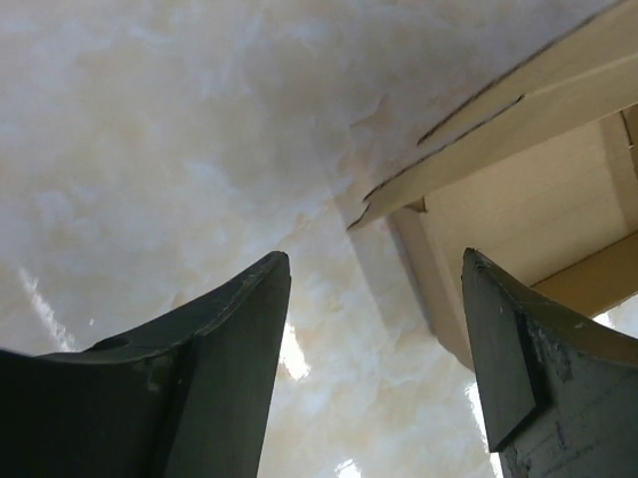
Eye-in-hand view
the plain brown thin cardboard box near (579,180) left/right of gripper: right
